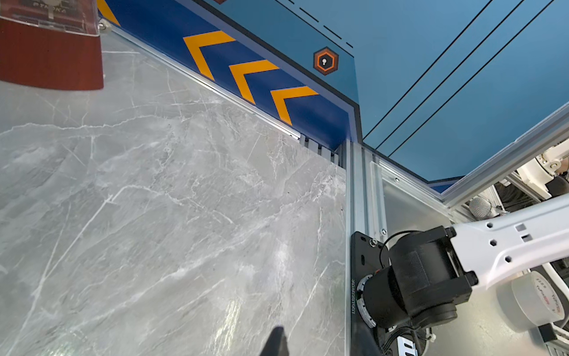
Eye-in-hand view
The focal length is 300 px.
camera depth of the dark red metronome seen at [46, 26] (cm): 31.6
pixel [243, 64] / the dark red metronome seen at [46, 26] distance (cm): 27.2
distance camera to pixel [128, 139] (cm): 36.8
range offset pixel [332, 174] behind pixel [173, 322] (cm): 22.7
